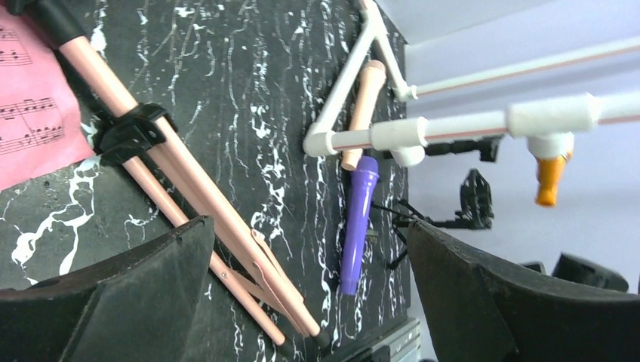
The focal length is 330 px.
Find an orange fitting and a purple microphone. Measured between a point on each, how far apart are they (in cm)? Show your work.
Orange fitting: pixel (549, 165), depth ≈ 34.3 cm
Purple microphone: pixel (365, 176), depth ≈ 55.5 cm
Offset in the image plane ≈ 16.3 cm
Depth offset = 55.5 − 34.3 = 21.2 cm
Distance = √(offset in the image plane² + depth offset²) = √(16.3² + 21.2²) = 26.7 cm
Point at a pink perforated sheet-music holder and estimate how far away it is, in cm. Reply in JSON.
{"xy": [43, 142], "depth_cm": 22.1}
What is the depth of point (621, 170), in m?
0.62
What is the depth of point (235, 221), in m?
0.31
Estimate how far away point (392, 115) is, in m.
0.77
